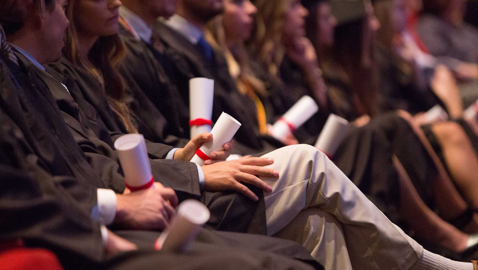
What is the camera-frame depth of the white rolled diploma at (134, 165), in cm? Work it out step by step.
Edge pixels: (127, 134), (141, 189)
Actual size across the line of sight ≈ 14.3 cm
Apparent size = √((141 − 127)² + (189 − 134)²) = 57 px
Focal length ≈ 1610 px
Distance = focal length × actual size ÷ apparent size = 1610 × 14.3 ÷ 57 = 403.9 cm
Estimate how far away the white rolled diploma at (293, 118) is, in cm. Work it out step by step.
Edge pixels: (273, 137), (313, 99)
Actual size across the line of sight ≈ 17.4 cm
Apparent size = √((313 − 273)² + (137 − 99)²) = 55 px
Distance = focal length × actual size ÷ apparent size = 1610 × 17.4 ÷ 55 = 509.3 cm
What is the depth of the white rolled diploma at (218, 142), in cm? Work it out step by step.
Edge pixels: (232, 117), (200, 165)
Actual size across the line of sight ≈ 15.8 cm
Apparent size = √((232 − 200)² + (165 − 117)²) = 58 px
Distance = focal length × actual size ÷ apparent size = 1610 × 15.8 ÷ 58 = 438.6 cm
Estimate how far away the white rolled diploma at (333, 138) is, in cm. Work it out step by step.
Edge pixels: (341, 117), (323, 152)
Actual size across the line of sight ≈ 11.8 cm
Apparent size = √((341 − 323)² + (152 − 117)²) = 39 px
Distance = focal length × actual size ÷ apparent size = 1610 × 11.8 ÷ 39 = 487.1 cm
